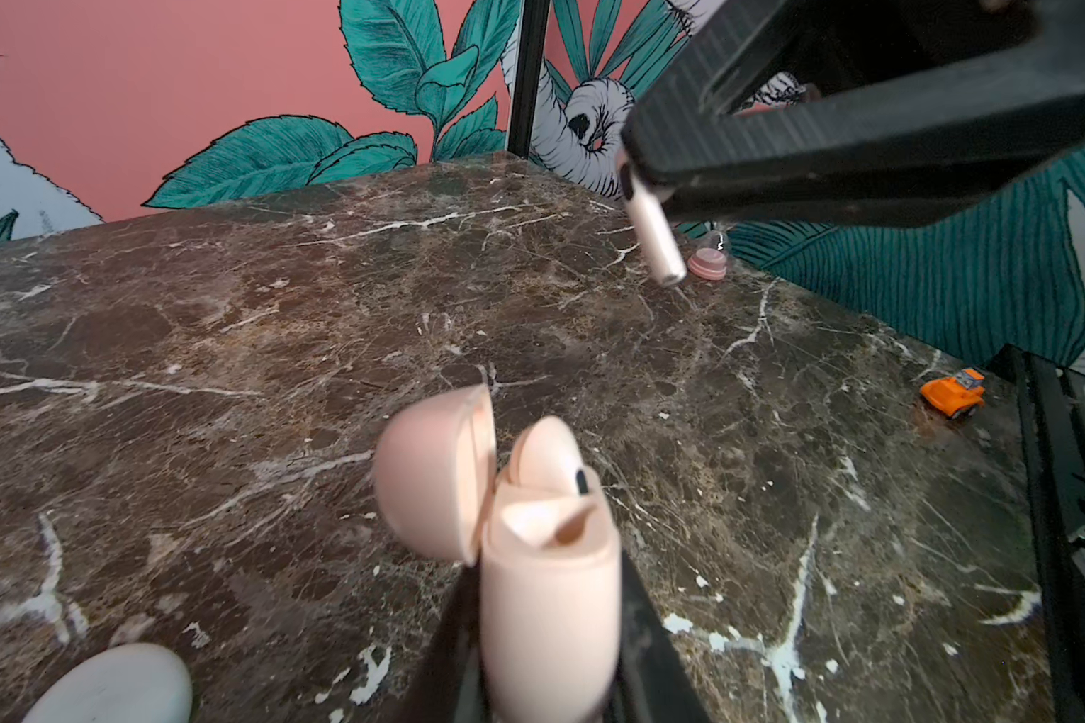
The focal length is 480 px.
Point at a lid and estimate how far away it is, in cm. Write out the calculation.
Pixel: (430, 477)
Opposite edges: (374, 453), (493, 478)
Size in pixels = √((493 − 374)² + (478 − 453)²) = 122 px
Physical size ≈ 1.9 cm
Distance = focal length × physical size ÷ size in pixels = 480 × 1.9 ÷ 122 = 7.5 cm
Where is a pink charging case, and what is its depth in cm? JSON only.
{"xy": [546, 595], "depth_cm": 6.3}
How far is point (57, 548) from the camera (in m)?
0.220
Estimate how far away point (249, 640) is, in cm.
20.5
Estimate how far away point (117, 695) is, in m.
0.168
